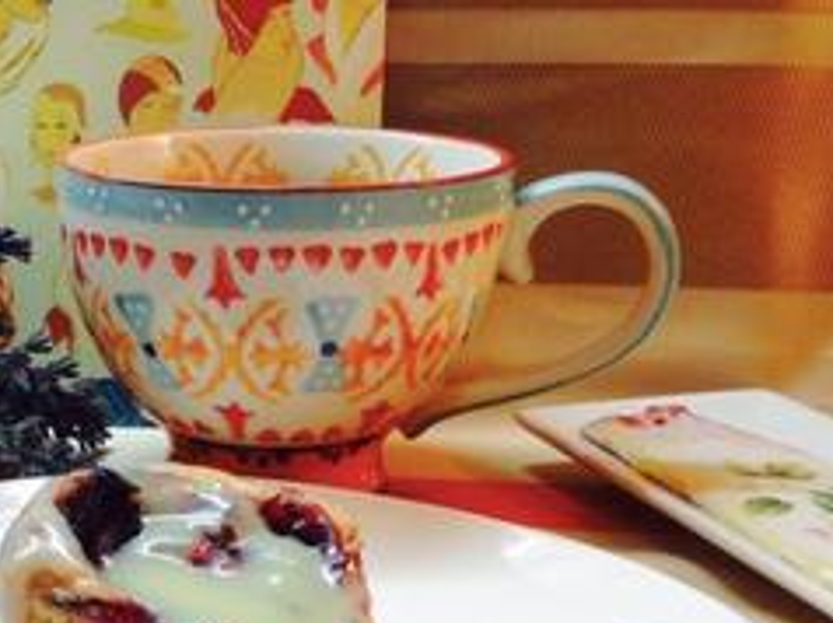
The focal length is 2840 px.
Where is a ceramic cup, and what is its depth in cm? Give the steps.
Position in the image: (316, 281)
Opposite edges: (78, 288), (673, 274)
Apparent span = √((673 − 78)² + (288 − 274)²) = 595 px
Real span ≈ 13.8 cm
Depth = focal length × real span / apparent span = 2840 × 13.8 / 595 = 65.9 cm
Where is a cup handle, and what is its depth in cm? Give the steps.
Position in the image: (523, 271)
Opposite edges: (414, 435), (649, 194)
Apparent span = √((649 − 414)² + (435 − 194)²) = 337 px
Real span ≈ 8.1 cm
Depth = focal length × real span / apparent span = 2840 × 8.1 / 337 = 68.3 cm
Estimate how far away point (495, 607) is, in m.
0.599
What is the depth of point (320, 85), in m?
0.760
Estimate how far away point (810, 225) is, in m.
0.839
